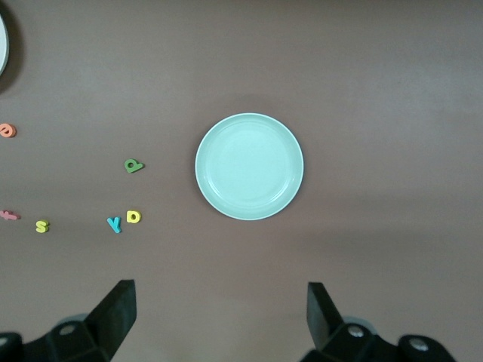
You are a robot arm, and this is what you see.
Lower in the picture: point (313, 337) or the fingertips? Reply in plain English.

In the picture, point (313, 337) appears lower than the fingertips.

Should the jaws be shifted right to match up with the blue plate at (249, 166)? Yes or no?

yes

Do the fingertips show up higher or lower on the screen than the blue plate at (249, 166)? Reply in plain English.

In the picture, the fingertips appear lower than the blue plate at (249, 166).

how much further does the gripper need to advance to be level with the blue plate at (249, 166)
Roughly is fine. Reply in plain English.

Only counting the approach direction, the blue plate at (249, 166) is forward of the fingertip plane by 0.40 metres.

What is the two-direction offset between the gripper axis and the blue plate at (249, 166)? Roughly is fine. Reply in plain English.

To line the gripper up with the blue plate at (249, 166) in its own frame, it should move 0.03 metres to the right and 0.04 metres up.

